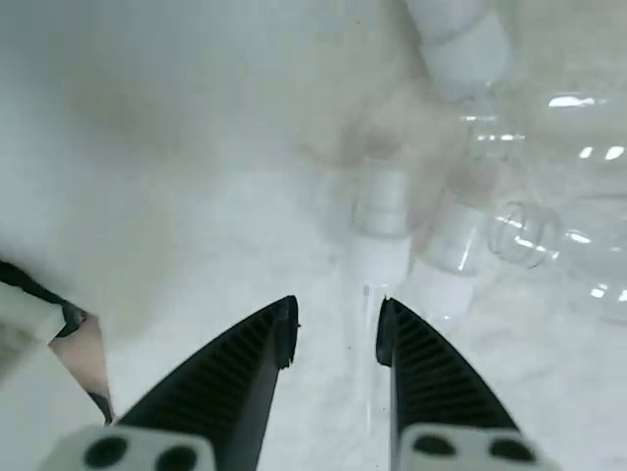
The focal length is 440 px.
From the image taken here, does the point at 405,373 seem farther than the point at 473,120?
No

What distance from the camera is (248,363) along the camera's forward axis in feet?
0.336

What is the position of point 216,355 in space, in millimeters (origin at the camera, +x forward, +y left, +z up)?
(103, 25, -28)

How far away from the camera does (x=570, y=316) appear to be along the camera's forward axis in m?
0.188

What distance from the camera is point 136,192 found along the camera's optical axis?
159 mm

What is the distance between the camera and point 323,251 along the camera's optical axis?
17.2 cm

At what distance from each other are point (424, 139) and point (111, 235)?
120 millimetres

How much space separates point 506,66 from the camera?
13.7 centimetres

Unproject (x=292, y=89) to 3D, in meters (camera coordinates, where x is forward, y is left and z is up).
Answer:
(0.147, 0.010, 0.049)

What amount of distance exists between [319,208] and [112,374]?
0.387ft

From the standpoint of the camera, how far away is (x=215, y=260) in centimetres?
17.1

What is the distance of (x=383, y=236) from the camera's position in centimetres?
14.8

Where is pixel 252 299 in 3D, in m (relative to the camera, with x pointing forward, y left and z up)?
(0.179, 0.028, -0.026)

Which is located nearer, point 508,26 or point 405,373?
point 405,373

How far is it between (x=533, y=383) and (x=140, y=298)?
17.6cm

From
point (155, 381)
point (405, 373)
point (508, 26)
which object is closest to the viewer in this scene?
point (405, 373)

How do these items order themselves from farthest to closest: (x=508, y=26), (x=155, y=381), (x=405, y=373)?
(x=155, y=381), (x=508, y=26), (x=405, y=373)

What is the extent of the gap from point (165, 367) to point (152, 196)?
0.256 ft

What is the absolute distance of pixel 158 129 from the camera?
0.493 ft

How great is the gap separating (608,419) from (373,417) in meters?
0.116

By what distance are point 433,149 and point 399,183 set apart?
21mm

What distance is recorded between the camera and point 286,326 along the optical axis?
12.6 centimetres
